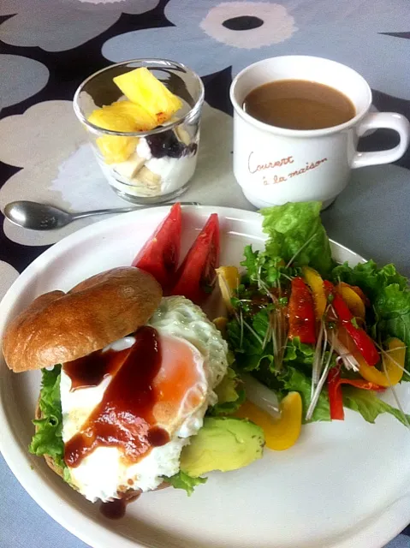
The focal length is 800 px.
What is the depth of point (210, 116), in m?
0.606
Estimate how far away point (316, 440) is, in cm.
42.6
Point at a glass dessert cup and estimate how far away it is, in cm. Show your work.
Pixel: (152, 148)
Edge pixels: (130, 61), (159, 201)
Span in pixels = √((159 − 130)² + (201 − 61)²) = 143 px
Physical span ≈ 9.2 cm
Depth = focal length × physical span / span in pixels = 800 × 9.2 / 143 = 51.5 cm
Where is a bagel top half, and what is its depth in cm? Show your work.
Pixel: (80, 319)
Edge pixels: (4, 354), (158, 283)
Span in pixels = √((158 − 4)² + (354 − 283)²) = 170 px
Physical span ≈ 8.6 cm
Depth = focal length × physical span / span in pixels = 800 × 8.6 / 170 = 40.5 cm
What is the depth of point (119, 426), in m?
0.388
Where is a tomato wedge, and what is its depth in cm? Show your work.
Pixel: (199, 265)
Edge pixels: (188, 298), (216, 213)
Span in pixels = √((216 − 188)² + (298 − 213)²) = 89 px
Physical span ≈ 5.3 cm
Depth = focal length × physical span / span in pixels = 800 × 5.3 / 89 = 47.6 cm
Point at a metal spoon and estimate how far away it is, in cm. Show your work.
Pixel: (57, 215)
Edge pixels: (8, 217), (198, 205)
Span in pixels = √((198 − 8)² + (217 − 205)²) = 190 px
Physical span ≈ 12.4 cm
Depth = focal length × physical span / span in pixels = 800 × 12.4 / 190 = 52.2 cm
